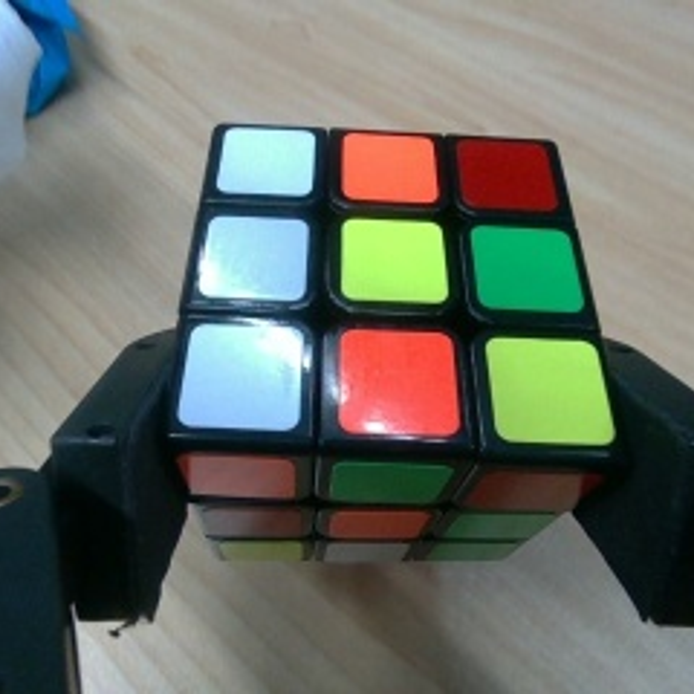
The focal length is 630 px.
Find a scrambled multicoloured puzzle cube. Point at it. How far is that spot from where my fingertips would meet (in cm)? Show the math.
Where the fingertips would meet: pixel (361, 383), depth: about 11.2 cm
Scrambled multicoloured puzzle cube: pixel (394, 432), depth: about 6.7 cm
Forward = object depth - fingertip depth = 6.7 - 11.2 = -4.5 cm
Right of the fingertips: about 0.0 cm
Down from the fingertips: about 0.3 cm
Distance = sqrt(forward^2 + right^2 + down^2) = sqrt((-4.5)^2 + 0.0^2 + 0.3^2) = 4.5 cm
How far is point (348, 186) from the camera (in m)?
0.084
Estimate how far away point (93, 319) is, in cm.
19.5
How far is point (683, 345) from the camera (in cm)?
18.7
